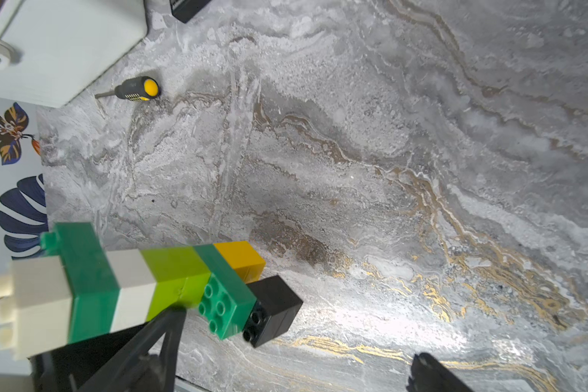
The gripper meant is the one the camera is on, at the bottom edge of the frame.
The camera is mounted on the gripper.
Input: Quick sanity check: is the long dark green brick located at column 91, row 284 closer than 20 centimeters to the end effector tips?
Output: yep
